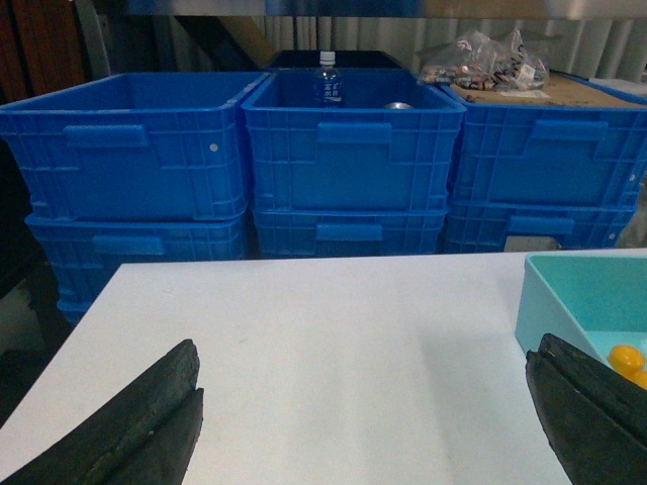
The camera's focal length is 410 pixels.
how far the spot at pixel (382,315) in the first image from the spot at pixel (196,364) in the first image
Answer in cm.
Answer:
41.6 centimetres
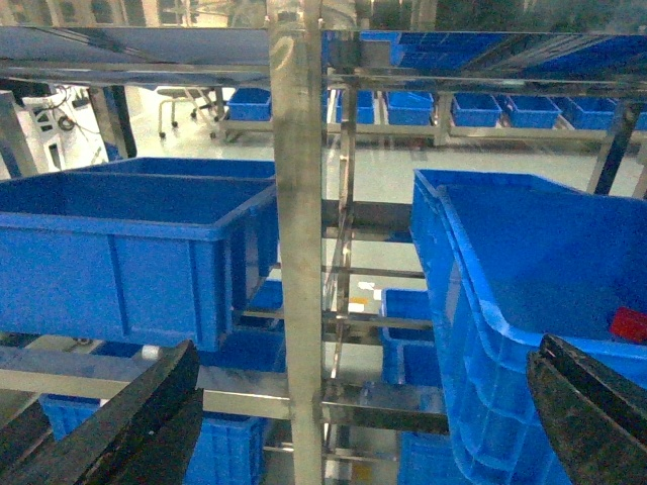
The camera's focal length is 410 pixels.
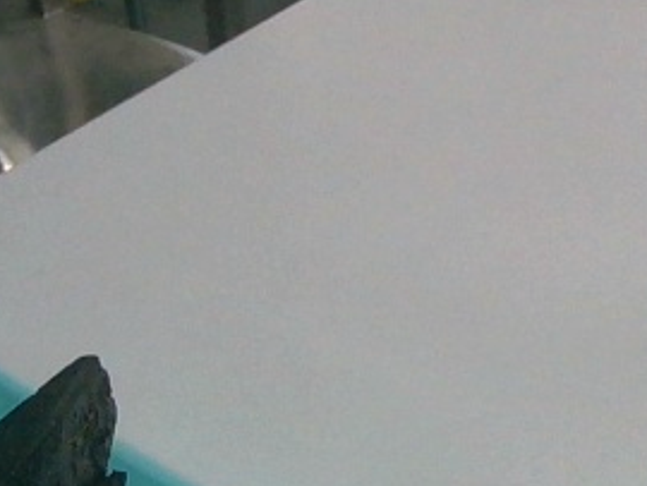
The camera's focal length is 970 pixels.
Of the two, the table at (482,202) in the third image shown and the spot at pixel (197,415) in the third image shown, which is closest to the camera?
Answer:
the spot at pixel (197,415) in the third image shown
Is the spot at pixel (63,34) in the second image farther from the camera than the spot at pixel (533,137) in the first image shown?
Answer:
no
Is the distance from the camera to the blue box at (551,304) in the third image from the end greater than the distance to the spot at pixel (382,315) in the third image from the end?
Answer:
no
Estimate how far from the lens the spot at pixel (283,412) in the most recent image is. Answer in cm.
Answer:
44.5 centimetres
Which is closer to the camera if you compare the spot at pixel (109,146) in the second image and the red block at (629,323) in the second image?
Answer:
the red block at (629,323) in the second image
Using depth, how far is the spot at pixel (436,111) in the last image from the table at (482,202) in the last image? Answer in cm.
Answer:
12.0 centimetres
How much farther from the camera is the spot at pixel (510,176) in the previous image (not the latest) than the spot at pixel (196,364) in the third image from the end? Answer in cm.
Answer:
91.3 centimetres
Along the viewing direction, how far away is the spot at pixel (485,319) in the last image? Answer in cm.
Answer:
48.9 centimetres
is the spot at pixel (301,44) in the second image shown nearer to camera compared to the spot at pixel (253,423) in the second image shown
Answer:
yes
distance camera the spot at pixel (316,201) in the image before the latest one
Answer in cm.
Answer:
33.9 centimetres
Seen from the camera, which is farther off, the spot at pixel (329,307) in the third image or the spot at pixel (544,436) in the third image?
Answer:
the spot at pixel (329,307) in the third image
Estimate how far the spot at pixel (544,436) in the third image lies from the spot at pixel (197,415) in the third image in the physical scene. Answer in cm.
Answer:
15.3 centimetres
